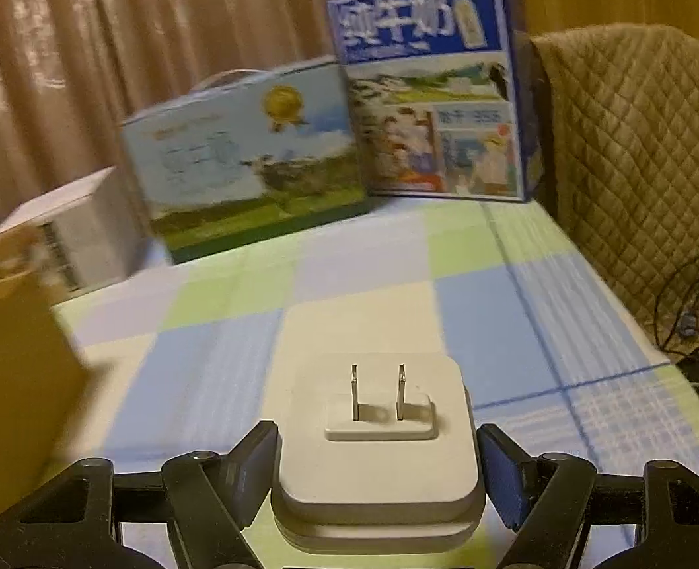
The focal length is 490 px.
the spot at [261, 536] camera distance: 271 mm
the spot at [590, 435] to the spot at [195, 157] dist: 517 mm
true distance the spot at [550, 278] to the spot at [261, 536]: 331 mm
the spot at [587, 198] ↔ the spot at [594, 22] distance: 270 mm
the spot at [594, 22] depth (from camera): 586 mm
camera range to the spot at [195, 157]: 573 mm
the spot at [587, 198] vs the spot at [590, 435] closest: the spot at [590, 435]
